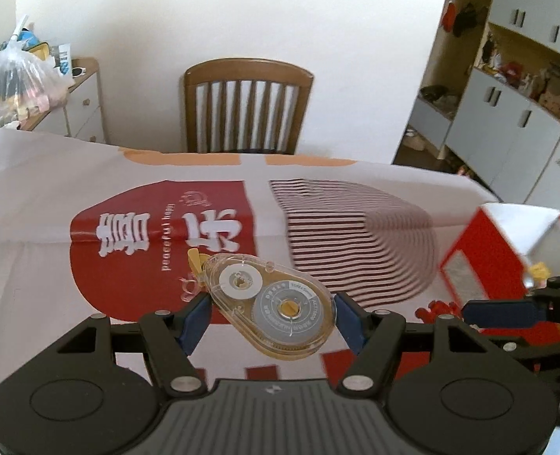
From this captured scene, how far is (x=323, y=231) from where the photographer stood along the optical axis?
350 millimetres

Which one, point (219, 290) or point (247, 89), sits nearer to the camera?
point (219, 290)

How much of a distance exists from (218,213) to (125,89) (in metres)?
0.861

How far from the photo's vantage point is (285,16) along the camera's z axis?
2.656 feet

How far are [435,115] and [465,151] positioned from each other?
0.522m

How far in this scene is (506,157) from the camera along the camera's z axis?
1682 mm

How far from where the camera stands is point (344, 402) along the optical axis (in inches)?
2.02

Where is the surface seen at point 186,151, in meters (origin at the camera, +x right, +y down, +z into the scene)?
(-0.365, -0.297, 1.080)

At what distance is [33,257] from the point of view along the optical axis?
0.812 ft

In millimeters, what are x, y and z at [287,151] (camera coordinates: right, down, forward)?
(31, -308, 1160)

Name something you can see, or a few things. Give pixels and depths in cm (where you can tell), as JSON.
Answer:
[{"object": "wooden chair", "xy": [248, 108], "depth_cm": 102.4}, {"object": "printed tablecloth", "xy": [41, 209], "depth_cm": 29.3}, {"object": "red-sided box", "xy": [510, 249], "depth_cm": 23.1}, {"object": "clear correction-tape dispenser", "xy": [272, 305]}]

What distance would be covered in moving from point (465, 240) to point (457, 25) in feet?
10.154

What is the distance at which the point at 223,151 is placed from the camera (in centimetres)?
108.4

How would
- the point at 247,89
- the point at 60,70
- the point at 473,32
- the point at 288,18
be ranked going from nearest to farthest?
the point at 60,70
the point at 288,18
the point at 247,89
the point at 473,32

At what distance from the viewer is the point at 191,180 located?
1.277ft

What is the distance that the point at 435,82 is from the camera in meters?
2.505

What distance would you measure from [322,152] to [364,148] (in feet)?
0.686

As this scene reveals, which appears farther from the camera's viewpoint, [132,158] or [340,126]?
[340,126]
